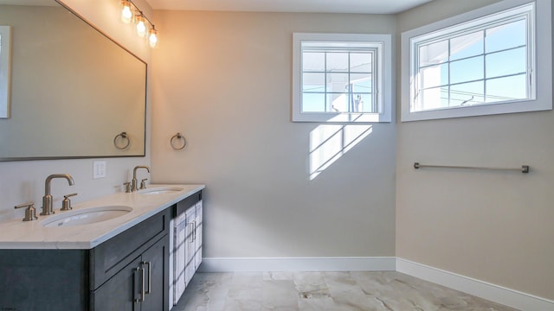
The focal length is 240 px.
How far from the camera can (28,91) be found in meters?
1.17

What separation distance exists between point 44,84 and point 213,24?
1.57 m

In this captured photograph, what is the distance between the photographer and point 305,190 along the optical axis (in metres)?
2.41

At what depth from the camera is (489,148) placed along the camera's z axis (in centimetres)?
196

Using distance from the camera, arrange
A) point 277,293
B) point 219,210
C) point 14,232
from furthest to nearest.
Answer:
point 219,210, point 277,293, point 14,232

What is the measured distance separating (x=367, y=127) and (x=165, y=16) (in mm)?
2284

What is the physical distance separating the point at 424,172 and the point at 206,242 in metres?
2.22

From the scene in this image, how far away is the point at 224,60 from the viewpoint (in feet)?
7.80

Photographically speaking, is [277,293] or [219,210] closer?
[277,293]

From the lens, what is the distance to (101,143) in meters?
1.69

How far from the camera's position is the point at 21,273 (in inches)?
33.7

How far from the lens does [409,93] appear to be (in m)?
2.36

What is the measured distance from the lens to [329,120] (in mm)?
2400

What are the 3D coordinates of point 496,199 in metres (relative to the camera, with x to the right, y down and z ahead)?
(1.78, 0.35, 1.94)

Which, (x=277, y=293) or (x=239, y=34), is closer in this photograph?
(x=277, y=293)

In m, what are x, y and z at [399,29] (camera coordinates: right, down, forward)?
(1.23, -1.27, 2.41)

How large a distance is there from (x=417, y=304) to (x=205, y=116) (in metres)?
2.45

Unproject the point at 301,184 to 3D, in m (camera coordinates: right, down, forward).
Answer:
(0.25, 0.29, 2.41)

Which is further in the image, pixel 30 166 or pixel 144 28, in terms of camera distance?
pixel 144 28

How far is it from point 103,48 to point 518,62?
123 inches

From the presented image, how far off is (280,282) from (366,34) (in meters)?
2.56

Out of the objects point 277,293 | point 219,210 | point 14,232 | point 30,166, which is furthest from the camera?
point 219,210

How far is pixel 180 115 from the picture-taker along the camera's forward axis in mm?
2363
